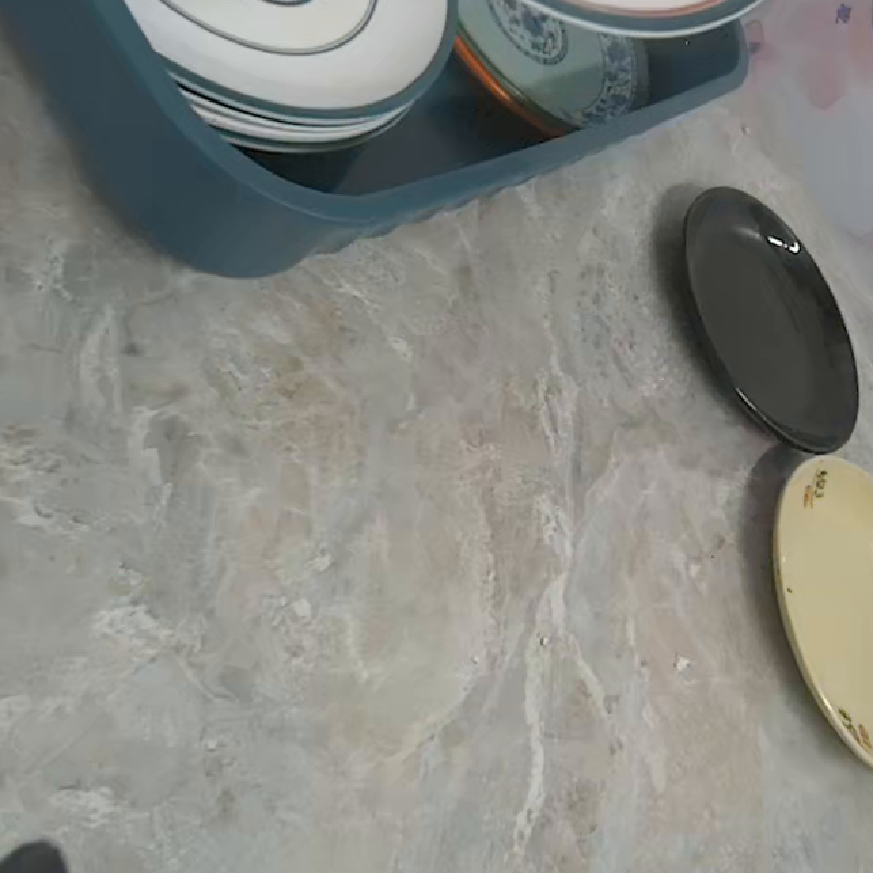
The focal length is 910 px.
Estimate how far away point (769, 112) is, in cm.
64.8
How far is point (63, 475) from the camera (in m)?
0.25
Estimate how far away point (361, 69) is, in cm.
32.7
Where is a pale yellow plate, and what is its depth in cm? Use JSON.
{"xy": [856, 568], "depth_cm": 48.9}
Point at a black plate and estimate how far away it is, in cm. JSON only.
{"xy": [774, 336], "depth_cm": 51.0}
